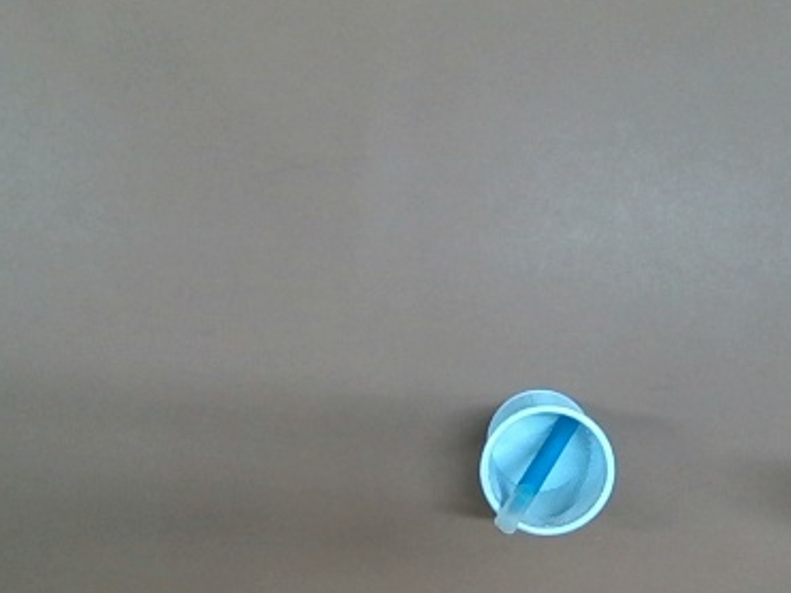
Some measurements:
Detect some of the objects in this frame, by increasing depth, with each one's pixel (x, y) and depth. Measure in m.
- white round object: [580, 483]; 0.609 m
- blue marker: [563, 429]; 0.620 m

